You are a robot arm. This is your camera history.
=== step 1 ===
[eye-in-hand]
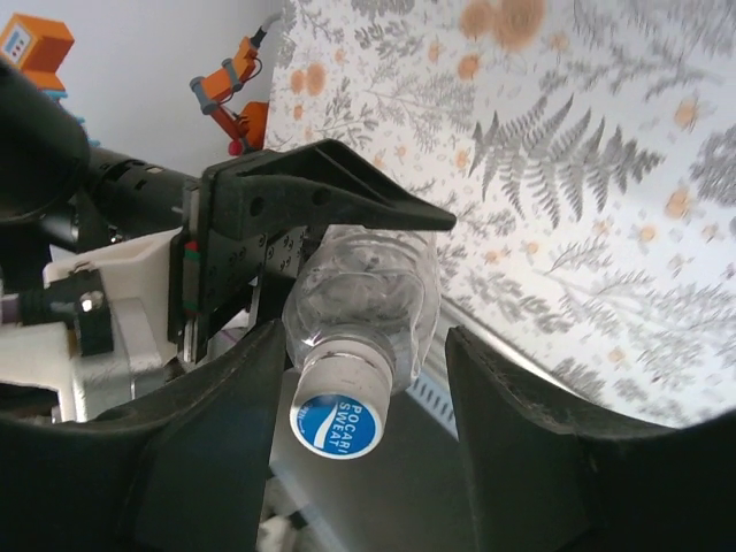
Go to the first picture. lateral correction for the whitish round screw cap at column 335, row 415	left: 0.3 inches
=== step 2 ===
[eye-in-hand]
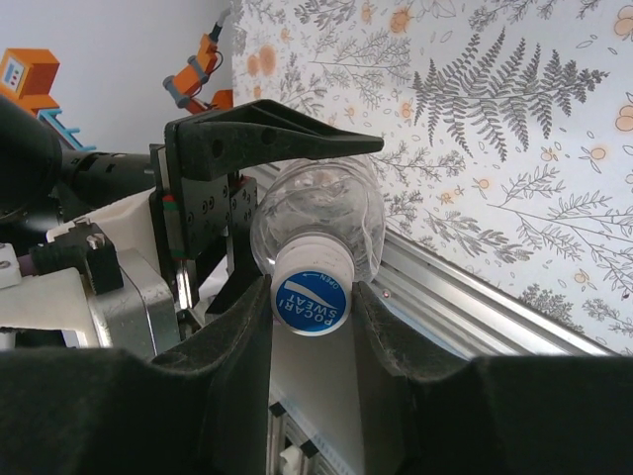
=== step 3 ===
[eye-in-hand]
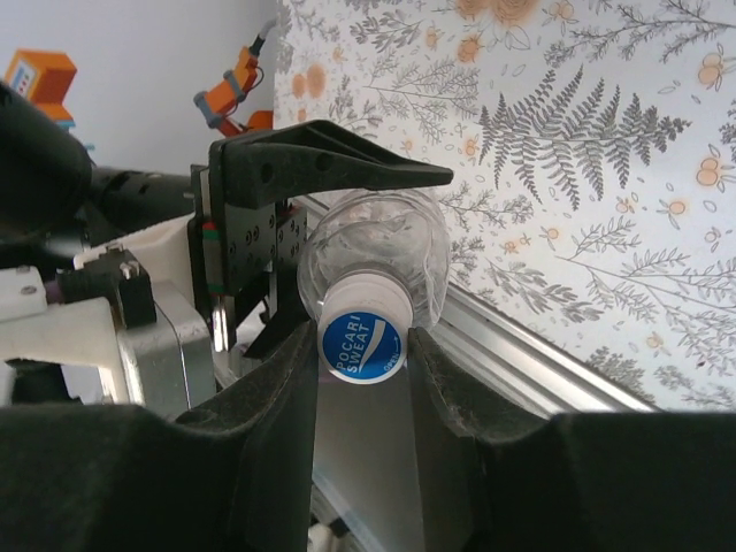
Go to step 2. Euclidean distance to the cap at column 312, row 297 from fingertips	0.5 inches
